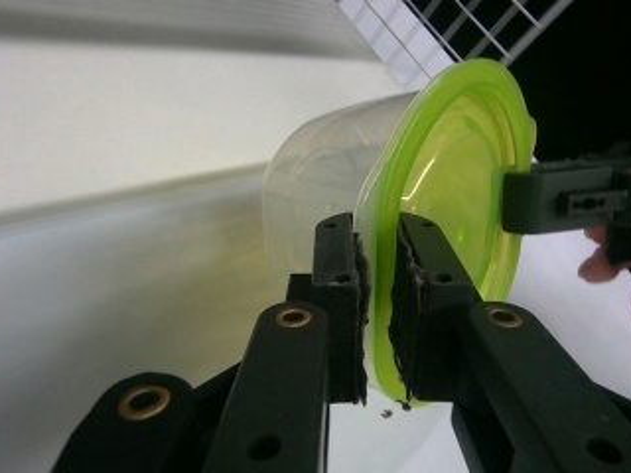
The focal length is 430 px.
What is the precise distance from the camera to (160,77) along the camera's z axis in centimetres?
21.0

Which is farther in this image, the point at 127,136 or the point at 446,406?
the point at 446,406

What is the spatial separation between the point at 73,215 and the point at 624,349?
0.408 meters

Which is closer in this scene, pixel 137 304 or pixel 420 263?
pixel 420 263

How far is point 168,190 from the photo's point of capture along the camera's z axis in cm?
18.8

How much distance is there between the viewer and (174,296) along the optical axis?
0.169 meters

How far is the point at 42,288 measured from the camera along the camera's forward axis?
5.76 inches

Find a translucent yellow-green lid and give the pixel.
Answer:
(452, 178)

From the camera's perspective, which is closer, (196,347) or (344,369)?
(344,369)

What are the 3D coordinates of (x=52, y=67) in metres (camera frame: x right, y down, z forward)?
(-0.108, -0.069, 0.179)

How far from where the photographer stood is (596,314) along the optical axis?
35.3cm

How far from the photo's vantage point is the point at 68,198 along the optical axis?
0.154 m

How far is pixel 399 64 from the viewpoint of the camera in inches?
14.96

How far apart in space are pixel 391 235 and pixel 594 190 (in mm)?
104

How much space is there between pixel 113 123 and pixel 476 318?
16.8cm

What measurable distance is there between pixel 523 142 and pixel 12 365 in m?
0.188

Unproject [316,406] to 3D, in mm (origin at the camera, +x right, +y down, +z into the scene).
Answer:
(0, 21, 53)

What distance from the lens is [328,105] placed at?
27.9 centimetres
